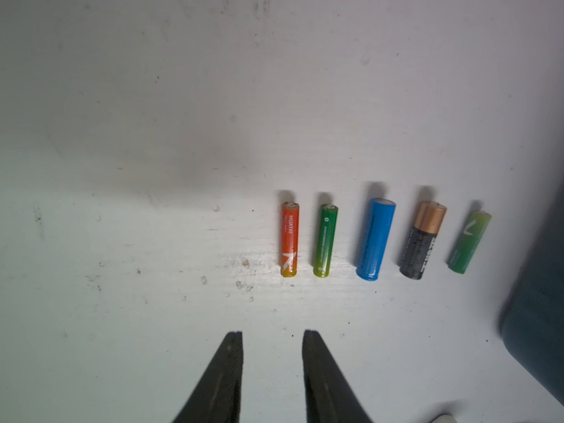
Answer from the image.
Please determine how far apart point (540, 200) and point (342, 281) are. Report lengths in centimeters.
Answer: Just about 15 centimeters.
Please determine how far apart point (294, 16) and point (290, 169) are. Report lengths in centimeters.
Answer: Just about 7 centimeters.
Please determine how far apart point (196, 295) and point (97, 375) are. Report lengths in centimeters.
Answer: Just about 9 centimeters.
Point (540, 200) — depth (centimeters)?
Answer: Roughly 17 centimeters.
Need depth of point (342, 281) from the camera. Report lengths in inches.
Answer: Maybe 7 inches.
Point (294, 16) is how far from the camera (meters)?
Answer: 0.11 meters or so.
